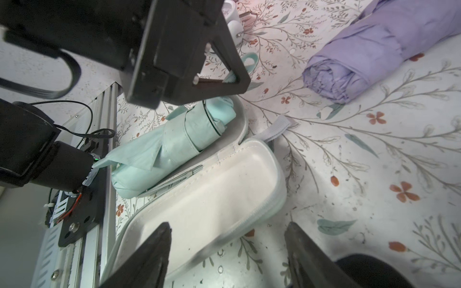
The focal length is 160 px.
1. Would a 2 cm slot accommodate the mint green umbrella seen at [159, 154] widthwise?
nope
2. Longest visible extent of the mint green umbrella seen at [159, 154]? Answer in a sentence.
Lengthwise, the mint green umbrella seen at [159, 154] comes in at around 16.1 cm.
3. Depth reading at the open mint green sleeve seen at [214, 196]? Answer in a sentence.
The camera is separated from the open mint green sleeve seen at [214, 196] by 16.5 cm.
